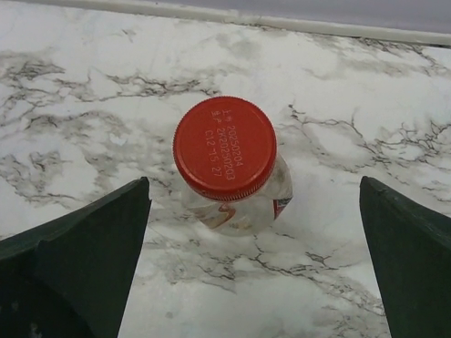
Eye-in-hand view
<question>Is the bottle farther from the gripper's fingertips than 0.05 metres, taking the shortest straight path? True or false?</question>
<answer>False.</answer>
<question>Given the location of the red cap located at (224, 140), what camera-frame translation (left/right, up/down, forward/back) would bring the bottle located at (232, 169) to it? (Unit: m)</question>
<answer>left by 0.003; up by 0.011; forward by 0.003</answer>
